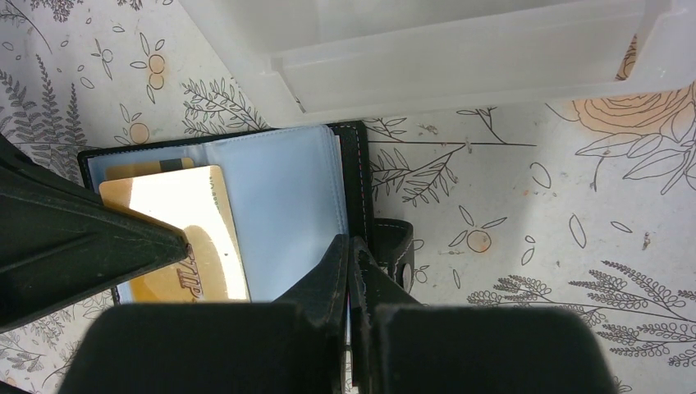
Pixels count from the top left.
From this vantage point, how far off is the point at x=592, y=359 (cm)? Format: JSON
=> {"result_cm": 3.1}
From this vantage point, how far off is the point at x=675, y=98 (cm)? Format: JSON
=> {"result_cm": 11.4}
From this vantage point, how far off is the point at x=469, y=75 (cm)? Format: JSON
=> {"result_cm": 9.7}
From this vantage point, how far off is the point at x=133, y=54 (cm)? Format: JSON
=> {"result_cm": 17.3}
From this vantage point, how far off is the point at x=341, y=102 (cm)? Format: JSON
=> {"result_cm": 11.1}
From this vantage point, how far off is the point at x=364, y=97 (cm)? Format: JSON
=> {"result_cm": 10.9}
